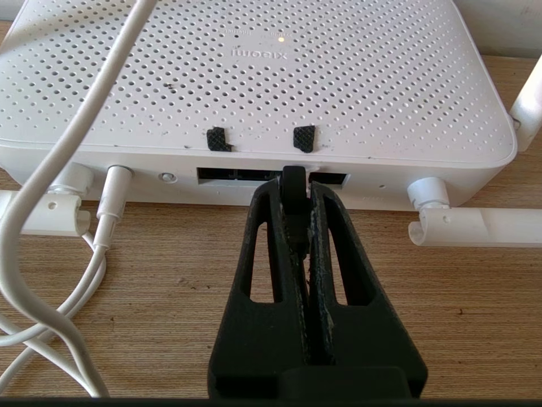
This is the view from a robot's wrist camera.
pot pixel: Not in view
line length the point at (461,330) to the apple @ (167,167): Not found
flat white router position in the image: (239,85)
